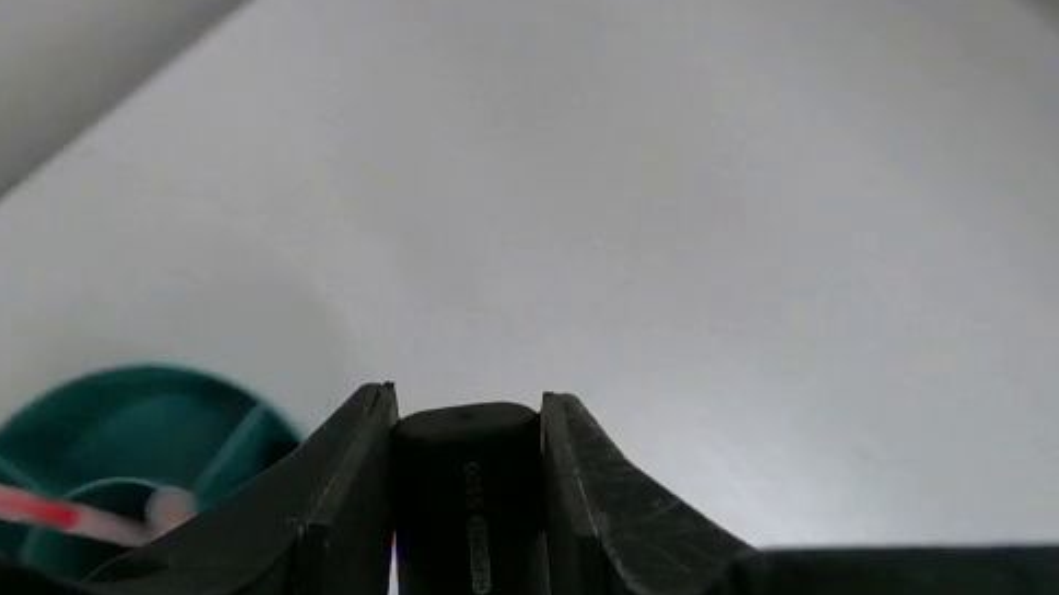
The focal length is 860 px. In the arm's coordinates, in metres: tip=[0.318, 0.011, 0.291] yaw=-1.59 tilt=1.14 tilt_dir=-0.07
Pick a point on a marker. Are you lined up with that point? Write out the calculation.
Marker: at (469, 493)
Spot straight below the gripper: (473, 407)
Offset right in the image ≈ -0.001 m
Offset up in the image ≈ -0.015 m
Image right, in the arm's axes = (cos(yaw), sin(yaw)) = (cos(-1.59), sin(-1.59)) = (-0.019, -1.000)
Image up, in the arm's axes = (-sin(yaw), cos(yaw)) = (1.000, -0.019)
Move = offset right · image right + offset up · image up = -0.001 · (-0.019, -1.000) + (-0.015) · (1.000, -0.019) = (-0.015, 0.001) m
New position = tip + move = (0.318, 0.011) + (-0.015, 0.001) = (0.303, 0.012) m
Length of the move = √((-0.015)² + 0.001²) = 0.015 m
Lined up (within 0.02 m)? 0.015 < 0.02, so yes
